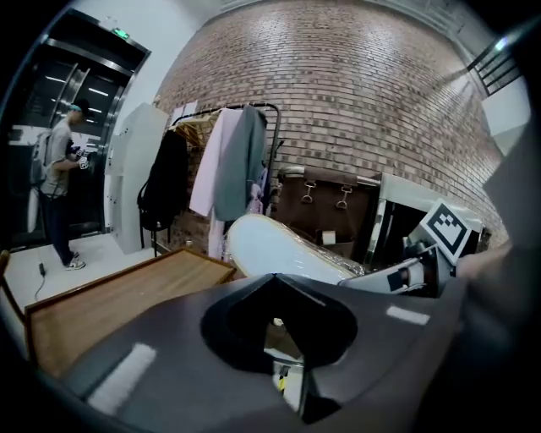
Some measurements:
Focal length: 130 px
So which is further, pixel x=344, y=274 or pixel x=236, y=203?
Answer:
pixel x=236, y=203
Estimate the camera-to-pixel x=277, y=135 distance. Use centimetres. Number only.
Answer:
65.6
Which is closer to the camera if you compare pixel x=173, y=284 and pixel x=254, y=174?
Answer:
pixel x=173, y=284
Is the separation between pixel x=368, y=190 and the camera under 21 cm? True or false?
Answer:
false
